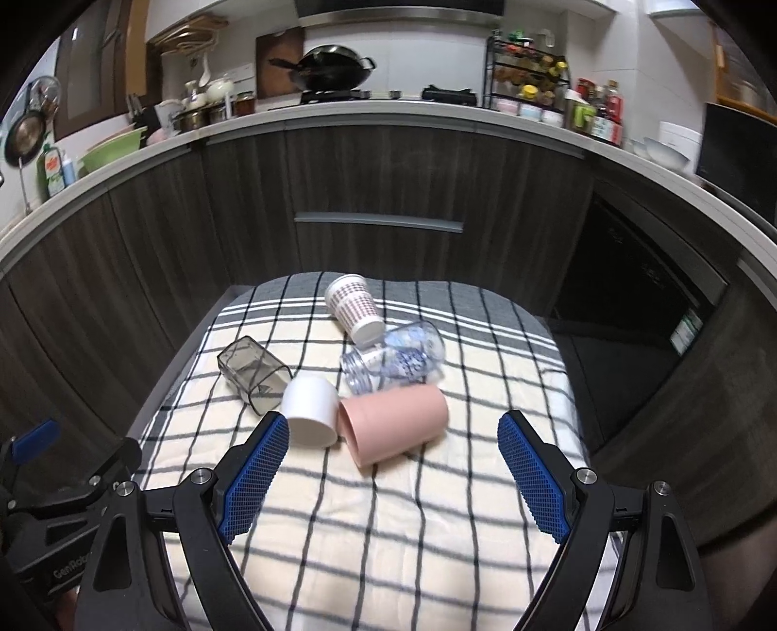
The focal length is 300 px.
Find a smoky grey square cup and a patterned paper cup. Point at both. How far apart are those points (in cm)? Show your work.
Smoky grey square cup: at (253, 369), depth ≈ 33.4 cm
Patterned paper cup: at (355, 306), depth ≈ 42.5 cm
Difference in the image plane ≈ 14.2 cm
Depth difference = 42.5 - 33.4 = 9.1 cm
Total distance = √(difference in the image plane² + depth difference²) = √(14.2² + 9.1²) = 16.9 cm
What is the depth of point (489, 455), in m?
0.321
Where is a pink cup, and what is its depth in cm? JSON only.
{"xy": [394, 427], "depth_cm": 28.6}
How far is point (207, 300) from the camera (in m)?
1.082
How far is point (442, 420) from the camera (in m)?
0.310
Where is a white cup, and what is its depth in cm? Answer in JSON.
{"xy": [311, 408], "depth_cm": 29.1}
